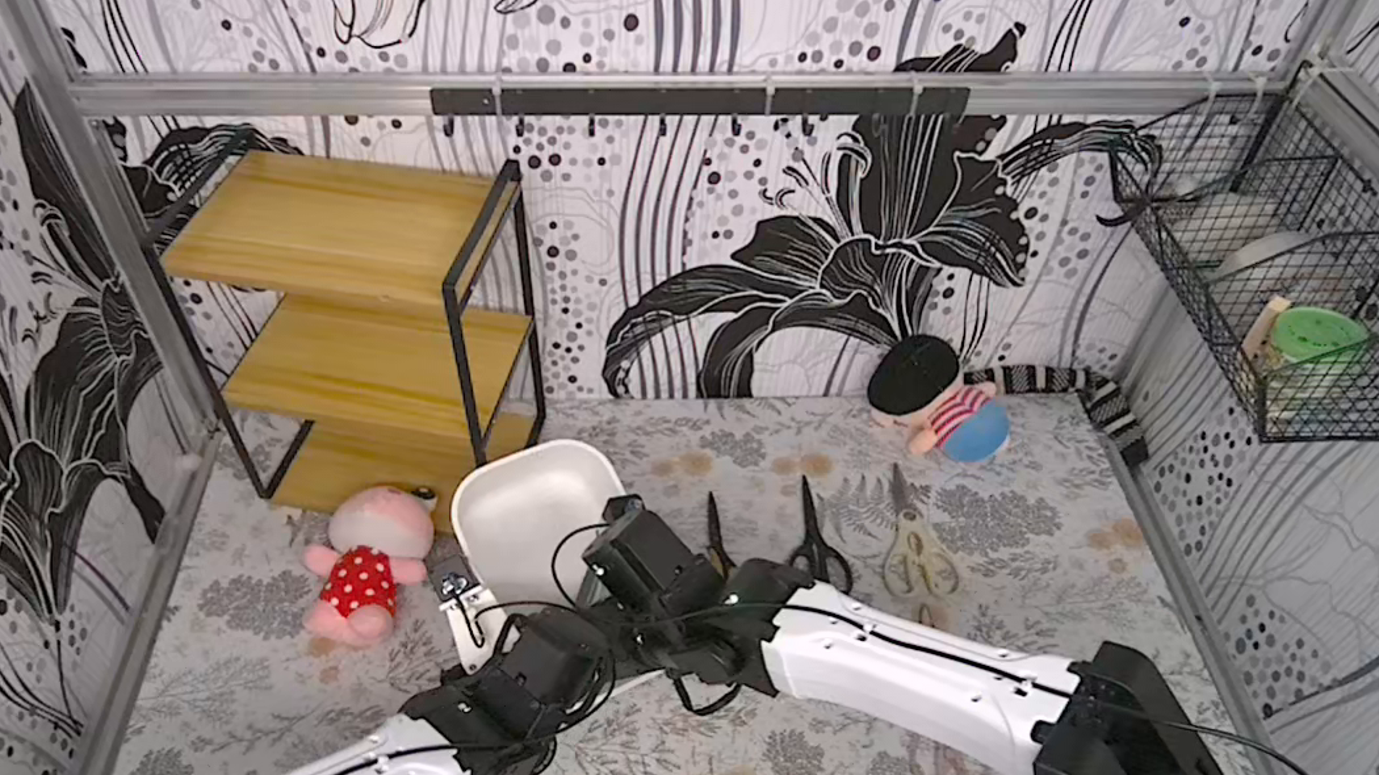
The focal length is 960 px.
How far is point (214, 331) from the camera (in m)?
1.188
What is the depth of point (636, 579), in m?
0.682
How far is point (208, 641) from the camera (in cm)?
102.5
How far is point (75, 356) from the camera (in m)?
1.000
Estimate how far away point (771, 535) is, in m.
1.109
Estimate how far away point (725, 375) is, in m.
1.252
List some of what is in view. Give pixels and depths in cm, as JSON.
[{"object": "beige handled scissors", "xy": [910, 564], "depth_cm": 106.7}, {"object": "wooden three tier shelf", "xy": [347, 329], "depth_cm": 106.8}]
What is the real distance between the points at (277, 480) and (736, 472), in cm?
55.4
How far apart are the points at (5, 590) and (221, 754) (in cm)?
24.9
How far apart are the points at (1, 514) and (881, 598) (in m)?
0.873
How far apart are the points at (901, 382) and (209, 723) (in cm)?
86.0
